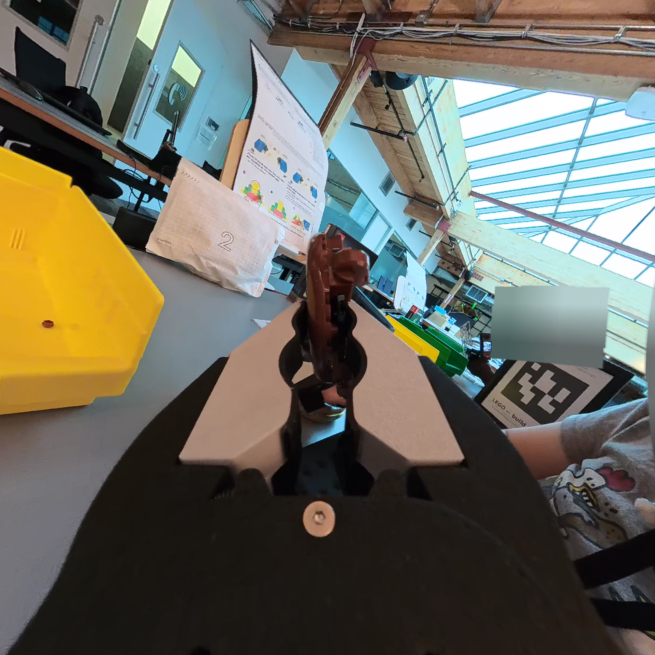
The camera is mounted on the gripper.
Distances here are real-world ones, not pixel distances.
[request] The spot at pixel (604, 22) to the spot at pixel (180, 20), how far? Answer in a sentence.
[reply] It comes to 4.06 m.
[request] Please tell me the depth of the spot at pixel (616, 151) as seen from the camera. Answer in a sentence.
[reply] It's about 4.70 m away.
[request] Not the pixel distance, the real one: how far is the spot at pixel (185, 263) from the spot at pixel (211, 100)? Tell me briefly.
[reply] Straight line: 4.71 m.
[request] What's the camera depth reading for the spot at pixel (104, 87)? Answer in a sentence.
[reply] I'd estimate 3.11 m.
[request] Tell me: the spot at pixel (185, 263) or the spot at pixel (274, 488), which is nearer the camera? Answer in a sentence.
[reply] The spot at pixel (274, 488) sits closer.
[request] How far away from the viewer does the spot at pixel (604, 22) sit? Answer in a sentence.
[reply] I'd say 1.94 m.
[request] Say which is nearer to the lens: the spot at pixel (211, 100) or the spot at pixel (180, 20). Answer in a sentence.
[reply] The spot at pixel (180, 20) is nearer the lens.
